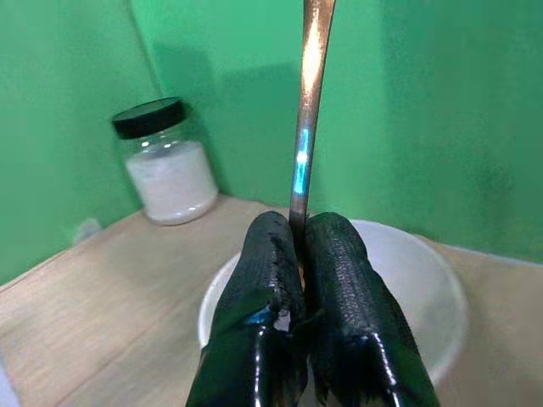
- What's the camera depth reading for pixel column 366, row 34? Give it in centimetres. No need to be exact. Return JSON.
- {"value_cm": 29}
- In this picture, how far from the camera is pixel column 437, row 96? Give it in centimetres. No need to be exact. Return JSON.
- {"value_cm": 27}
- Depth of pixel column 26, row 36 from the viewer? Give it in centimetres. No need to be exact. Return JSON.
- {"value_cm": 42}
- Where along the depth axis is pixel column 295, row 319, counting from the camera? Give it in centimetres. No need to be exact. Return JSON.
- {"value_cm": 6}
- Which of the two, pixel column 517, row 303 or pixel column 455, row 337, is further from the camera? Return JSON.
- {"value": "pixel column 517, row 303"}
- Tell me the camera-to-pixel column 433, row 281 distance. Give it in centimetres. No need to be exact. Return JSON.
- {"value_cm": 21}
